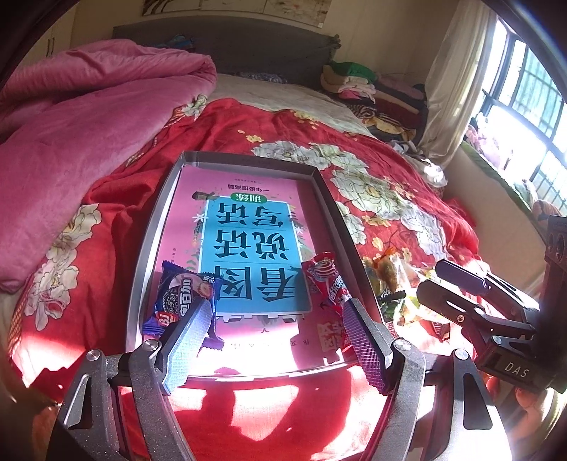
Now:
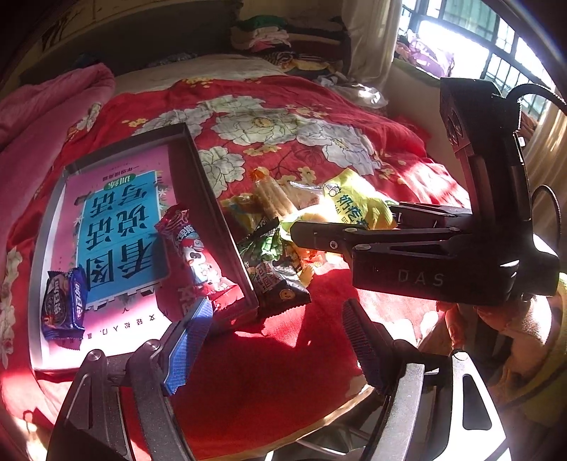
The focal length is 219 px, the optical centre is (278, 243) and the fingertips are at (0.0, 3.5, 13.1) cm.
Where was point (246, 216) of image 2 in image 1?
[377, 281]
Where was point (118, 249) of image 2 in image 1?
[257, 269]
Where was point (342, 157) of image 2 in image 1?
[427, 245]
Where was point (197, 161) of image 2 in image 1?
[333, 214]
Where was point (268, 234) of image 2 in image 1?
[398, 301]
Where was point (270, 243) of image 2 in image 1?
[399, 308]
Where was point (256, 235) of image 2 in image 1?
[387, 299]
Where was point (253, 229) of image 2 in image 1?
[382, 293]
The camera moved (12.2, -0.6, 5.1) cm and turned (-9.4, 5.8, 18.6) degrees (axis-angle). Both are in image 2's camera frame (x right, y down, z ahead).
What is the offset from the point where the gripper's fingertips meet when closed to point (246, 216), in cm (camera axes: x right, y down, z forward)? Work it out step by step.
In image 1: (377, 281)
Lens distortion: too large to triangulate
Depth ≈ 19.5 cm
Right of the camera ≈ -3.0 cm
Down from the camera ≈ -2.4 cm
From the fingertips = (right, down, depth) − fingertips = (-3.0, -2.4, 19.5) − (0.0, 3.5, 13.1) = (-3.0, -5.9, 6.4) cm
Would closing now pinch that exact spot? no
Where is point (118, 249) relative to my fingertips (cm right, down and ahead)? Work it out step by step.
In image 1: (257, 269)
Lens distortion: too large to triangulate
Depth ≈ 17.9 cm
Right of the camera ≈ -16.3 cm
Down from the camera ≈ 0.6 cm
From the fingertips = (right, down, depth) − fingertips = (-16.3, 0.6, 17.9) − (0.0, 3.5, 13.1) = (-16.3, -2.9, 4.8) cm
Would closing now pinch that exact spot? no
